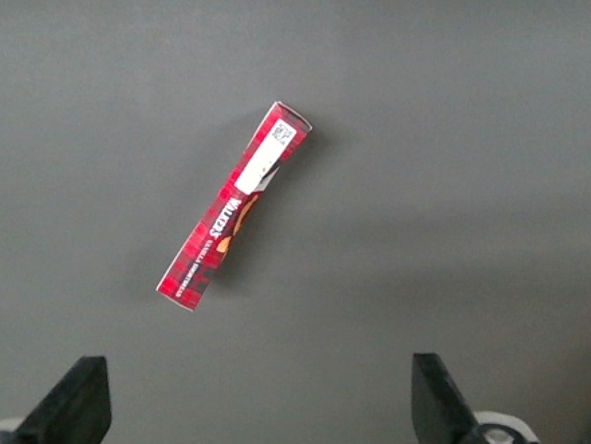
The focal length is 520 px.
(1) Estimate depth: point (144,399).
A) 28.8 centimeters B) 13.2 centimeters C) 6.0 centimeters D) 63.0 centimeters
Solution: D
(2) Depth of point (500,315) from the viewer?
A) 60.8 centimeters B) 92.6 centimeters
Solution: A
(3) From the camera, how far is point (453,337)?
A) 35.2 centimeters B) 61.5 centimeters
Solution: B
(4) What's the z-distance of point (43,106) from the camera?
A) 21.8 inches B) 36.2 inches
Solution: A
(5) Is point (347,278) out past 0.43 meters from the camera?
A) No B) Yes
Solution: B
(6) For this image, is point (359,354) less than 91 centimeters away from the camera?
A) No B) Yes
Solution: B
